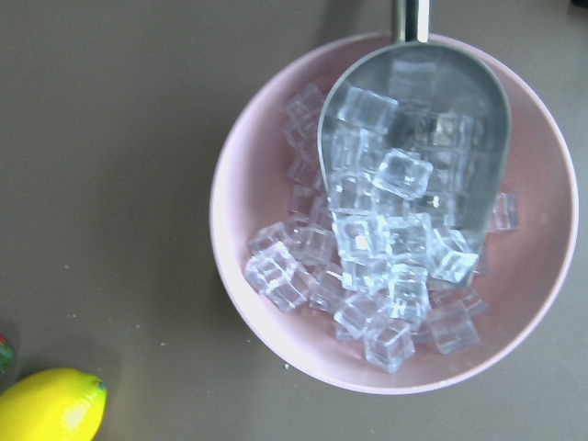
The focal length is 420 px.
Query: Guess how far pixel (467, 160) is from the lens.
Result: 23.6 cm
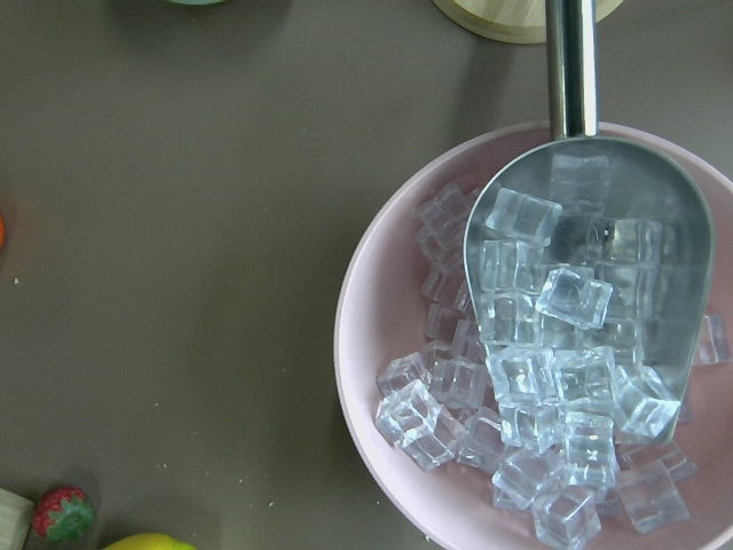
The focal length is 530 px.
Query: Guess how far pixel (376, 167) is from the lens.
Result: 34.2 cm
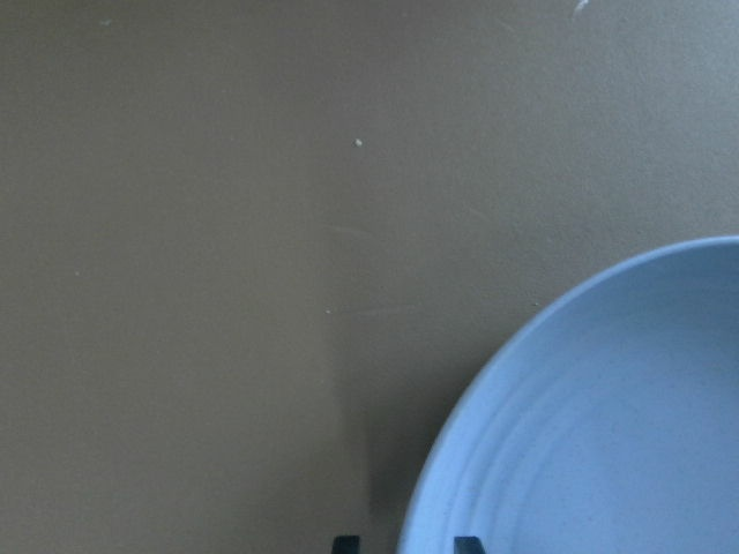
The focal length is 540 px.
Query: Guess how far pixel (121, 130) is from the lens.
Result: 16.9 cm
